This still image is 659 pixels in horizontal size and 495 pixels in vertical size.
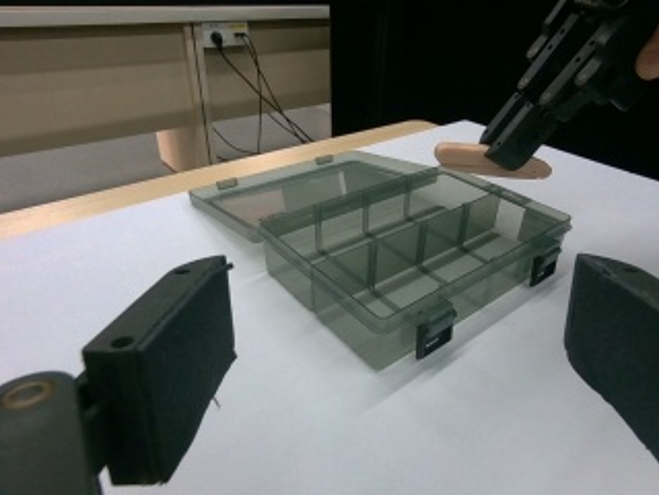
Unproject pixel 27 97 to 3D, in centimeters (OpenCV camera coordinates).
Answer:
(-67.7, -33.7, 105.8)

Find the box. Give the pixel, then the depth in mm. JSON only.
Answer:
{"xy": [412, 248], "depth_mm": 325}

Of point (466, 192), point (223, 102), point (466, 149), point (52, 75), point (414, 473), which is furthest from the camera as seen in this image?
point (223, 102)

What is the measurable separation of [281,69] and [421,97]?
41.8 cm

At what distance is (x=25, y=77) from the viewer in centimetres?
104.0

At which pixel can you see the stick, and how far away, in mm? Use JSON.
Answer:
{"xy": [468, 157], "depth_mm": 267}

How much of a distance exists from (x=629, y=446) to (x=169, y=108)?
1.247 meters

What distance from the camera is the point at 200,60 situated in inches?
46.97

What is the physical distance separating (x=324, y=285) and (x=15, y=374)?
0.568 ft

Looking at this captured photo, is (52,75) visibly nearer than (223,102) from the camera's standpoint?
Yes

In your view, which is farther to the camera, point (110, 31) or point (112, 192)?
point (110, 31)

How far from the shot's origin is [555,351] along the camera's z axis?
0.262m

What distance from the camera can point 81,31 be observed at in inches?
41.24

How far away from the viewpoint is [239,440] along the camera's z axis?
21.7 cm

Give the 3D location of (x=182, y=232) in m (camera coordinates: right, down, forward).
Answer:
(-0.123, -0.013, 0.388)

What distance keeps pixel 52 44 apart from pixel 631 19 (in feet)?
3.843

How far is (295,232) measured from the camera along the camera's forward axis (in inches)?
13.29

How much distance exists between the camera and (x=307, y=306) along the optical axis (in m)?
0.298

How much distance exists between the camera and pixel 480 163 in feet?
0.881
